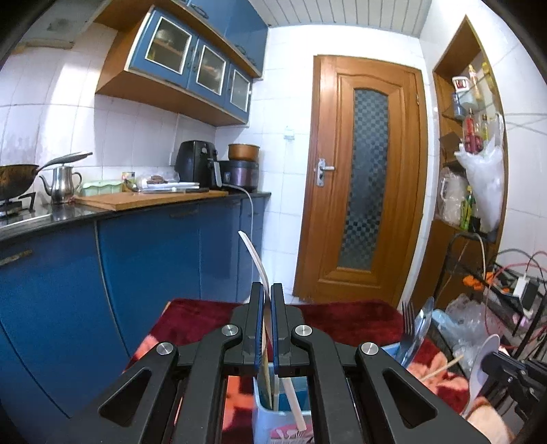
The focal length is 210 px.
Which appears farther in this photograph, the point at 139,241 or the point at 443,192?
the point at 443,192

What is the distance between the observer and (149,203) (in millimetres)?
548

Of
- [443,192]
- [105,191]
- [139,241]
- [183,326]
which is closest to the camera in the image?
[183,326]

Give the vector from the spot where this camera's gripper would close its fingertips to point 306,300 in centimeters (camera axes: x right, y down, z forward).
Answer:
(28.5, 47.9, 141.6)

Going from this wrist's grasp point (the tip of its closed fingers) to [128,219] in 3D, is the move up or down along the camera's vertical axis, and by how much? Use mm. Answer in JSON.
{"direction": "up", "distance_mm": 78}

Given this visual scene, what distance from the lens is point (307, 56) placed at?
3.951ft

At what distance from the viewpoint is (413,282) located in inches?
48.85

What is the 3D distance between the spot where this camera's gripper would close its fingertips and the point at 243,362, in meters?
0.066

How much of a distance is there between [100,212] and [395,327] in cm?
76.9

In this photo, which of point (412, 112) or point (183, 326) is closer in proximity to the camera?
point (183, 326)

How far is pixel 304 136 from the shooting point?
1.381 metres

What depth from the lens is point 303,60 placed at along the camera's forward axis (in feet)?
4.021

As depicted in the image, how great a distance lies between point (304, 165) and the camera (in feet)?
4.695

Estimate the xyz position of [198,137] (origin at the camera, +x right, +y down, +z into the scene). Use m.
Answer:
(-0.534, -0.726, 1.411)

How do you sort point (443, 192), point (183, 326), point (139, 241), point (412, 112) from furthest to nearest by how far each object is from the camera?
point (412, 112)
point (443, 192)
point (139, 241)
point (183, 326)

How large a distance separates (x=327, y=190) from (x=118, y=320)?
4.343 feet

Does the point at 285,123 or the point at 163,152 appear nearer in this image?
the point at 163,152

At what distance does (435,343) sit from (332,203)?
106.9 cm

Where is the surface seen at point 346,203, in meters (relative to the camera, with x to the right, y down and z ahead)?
(0.516, -0.199, 1.325)

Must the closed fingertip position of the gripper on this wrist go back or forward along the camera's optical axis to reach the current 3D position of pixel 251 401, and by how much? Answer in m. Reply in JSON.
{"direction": "forward", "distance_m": 0.089}

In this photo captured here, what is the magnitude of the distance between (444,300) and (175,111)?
69.59 inches

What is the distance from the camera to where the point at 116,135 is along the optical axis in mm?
794

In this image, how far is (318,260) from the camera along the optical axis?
1452mm

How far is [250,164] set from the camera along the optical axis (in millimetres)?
1353

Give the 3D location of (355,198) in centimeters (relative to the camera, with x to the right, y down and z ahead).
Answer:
(57.8, -23.2, 131.1)

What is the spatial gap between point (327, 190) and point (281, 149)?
0.462 m

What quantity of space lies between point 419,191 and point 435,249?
42.9 centimetres
